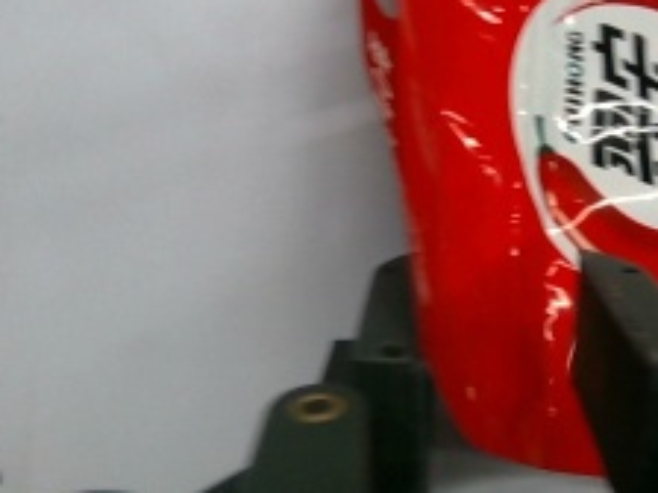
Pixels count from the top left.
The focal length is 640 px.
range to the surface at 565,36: 143 mm
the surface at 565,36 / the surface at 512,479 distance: 99 mm
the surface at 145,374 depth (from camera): 122 mm
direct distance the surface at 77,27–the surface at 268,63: 44 mm
